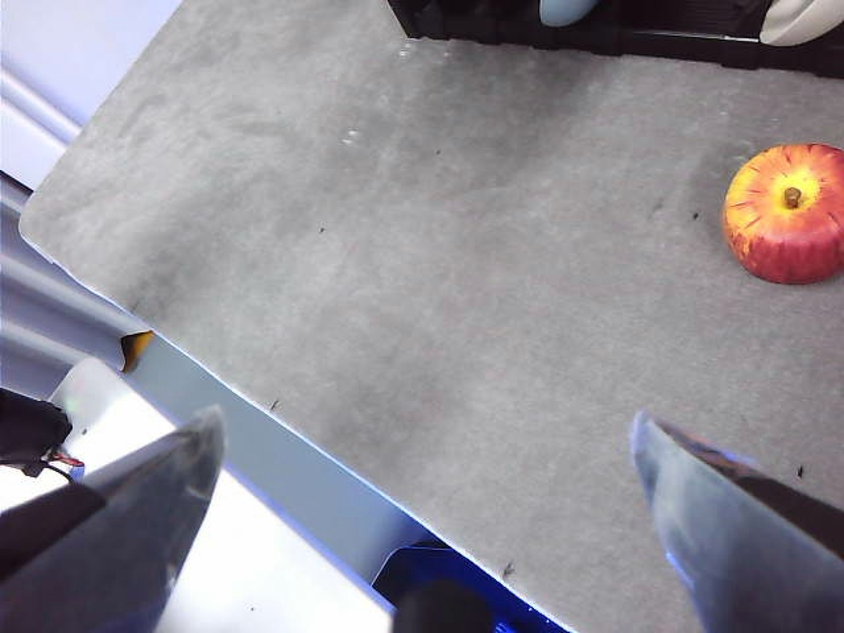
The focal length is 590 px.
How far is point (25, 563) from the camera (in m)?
0.073
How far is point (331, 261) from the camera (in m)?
0.505
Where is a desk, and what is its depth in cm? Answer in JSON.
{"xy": [435, 252], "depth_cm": 46.1}
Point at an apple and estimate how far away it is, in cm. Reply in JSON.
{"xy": [787, 215], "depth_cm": 29.8}
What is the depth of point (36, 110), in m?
1.301
